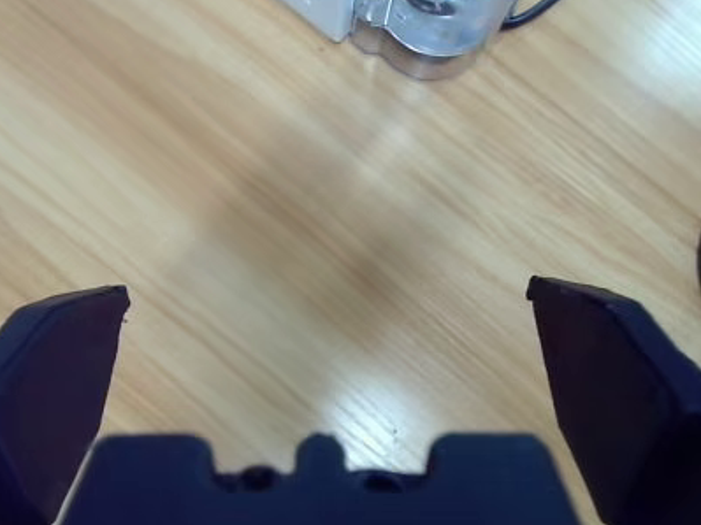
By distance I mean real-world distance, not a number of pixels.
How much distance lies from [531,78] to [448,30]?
0.073 m

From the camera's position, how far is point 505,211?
30.8cm

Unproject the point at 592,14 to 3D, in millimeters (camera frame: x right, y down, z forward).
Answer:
(142, -144, 331)

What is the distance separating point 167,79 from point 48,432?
0.865 ft

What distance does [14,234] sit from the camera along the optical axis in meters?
0.286

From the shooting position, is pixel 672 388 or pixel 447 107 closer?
pixel 672 388

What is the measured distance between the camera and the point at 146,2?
0.313 meters

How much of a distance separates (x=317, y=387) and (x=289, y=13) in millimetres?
216

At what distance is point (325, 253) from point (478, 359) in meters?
0.104

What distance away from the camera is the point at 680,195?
317 millimetres

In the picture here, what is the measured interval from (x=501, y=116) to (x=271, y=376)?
199 mm

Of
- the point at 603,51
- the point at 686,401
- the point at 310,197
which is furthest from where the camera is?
the point at 603,51

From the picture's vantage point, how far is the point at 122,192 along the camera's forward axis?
0.964 ft

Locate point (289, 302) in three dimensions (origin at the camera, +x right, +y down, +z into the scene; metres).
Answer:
(-0.035, 0.023, 0.291)

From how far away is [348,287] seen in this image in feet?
0.967

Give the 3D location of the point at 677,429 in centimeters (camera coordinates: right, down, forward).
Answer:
(4.7, 2.4, 7.5)

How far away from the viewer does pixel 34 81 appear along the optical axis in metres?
0.301

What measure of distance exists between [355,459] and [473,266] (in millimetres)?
127

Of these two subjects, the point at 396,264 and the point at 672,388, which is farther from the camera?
the point at 396,264

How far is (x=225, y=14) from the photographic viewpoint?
1.035 ft

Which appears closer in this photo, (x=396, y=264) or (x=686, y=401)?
(x=686, y=401)

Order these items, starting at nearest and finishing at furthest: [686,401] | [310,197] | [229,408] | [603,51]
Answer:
1. [686,401]
2. [229,408]
3. [310,197]
4. [603,51]

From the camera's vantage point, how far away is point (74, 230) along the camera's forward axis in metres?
0.288
